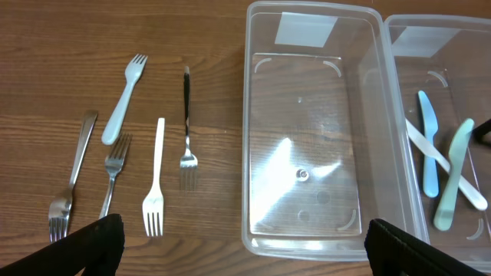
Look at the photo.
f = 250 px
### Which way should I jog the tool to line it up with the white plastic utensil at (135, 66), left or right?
left

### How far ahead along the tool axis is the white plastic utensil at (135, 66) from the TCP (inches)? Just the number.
13.2

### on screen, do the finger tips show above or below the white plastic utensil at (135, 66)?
below

